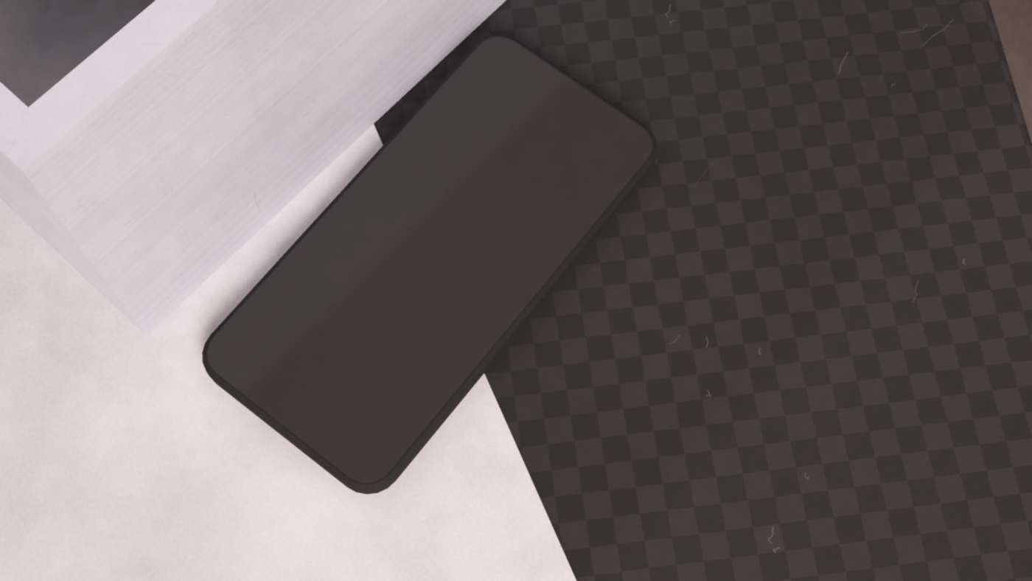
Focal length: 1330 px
### Could you figure out which of the surface at x=198, y=41 and the surface at x=160, y=237 is farther away?
The surface at x=160, y=237.

### Say the depth of the surface at x=76, y=124.
About 32.9 cm.

### What's the depth of the phone near x=429, y=262 in this frame?
About 43.7 cm.

### How far into the scene is the surface at x=315, y=63, counting from the camera?
About 40.4 cm.

### From the phone near x=429, y=262, how far is the surface at x=315, y=63?
About 7.6 cm.

